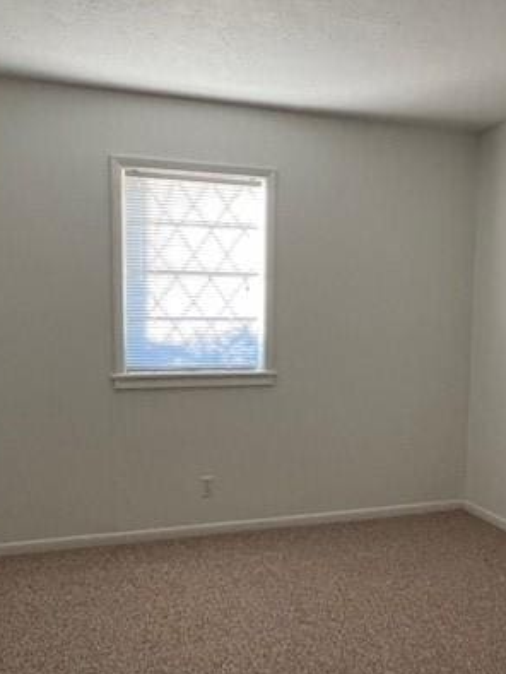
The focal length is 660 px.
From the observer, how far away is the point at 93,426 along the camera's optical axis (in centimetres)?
376

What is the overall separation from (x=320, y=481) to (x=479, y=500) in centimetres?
111

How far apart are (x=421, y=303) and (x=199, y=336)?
148 cm

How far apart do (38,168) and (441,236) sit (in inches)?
97.4

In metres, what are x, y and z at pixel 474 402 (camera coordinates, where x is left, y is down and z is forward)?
(-1.50, 0.45, 4.36)

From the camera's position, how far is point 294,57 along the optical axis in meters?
3.16

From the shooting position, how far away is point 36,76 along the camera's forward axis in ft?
11.7

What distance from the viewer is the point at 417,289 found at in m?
4.28

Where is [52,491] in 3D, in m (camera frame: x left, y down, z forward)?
(1.11, 0.87, 3.71)

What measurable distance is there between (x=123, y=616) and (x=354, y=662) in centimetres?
106

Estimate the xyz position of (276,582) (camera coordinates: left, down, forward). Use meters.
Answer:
(-0.12, 1.23, 3.22)

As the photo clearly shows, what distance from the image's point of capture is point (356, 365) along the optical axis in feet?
13.7

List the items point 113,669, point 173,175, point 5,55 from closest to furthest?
point 113,669, point 5,55, point 173,175

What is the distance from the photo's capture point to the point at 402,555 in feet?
11.7

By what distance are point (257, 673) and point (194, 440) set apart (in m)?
1.69

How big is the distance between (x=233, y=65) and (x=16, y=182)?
1293mm

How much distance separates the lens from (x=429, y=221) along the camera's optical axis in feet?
14.1

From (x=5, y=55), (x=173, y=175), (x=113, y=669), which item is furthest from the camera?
(x=173, y=175)

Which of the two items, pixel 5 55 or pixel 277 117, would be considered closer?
pixel 5 55

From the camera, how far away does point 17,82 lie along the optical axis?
3616 millimetres

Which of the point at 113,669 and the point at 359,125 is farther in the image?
the point at 359,125

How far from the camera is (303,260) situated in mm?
4060

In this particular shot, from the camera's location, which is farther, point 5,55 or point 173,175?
point 173,175
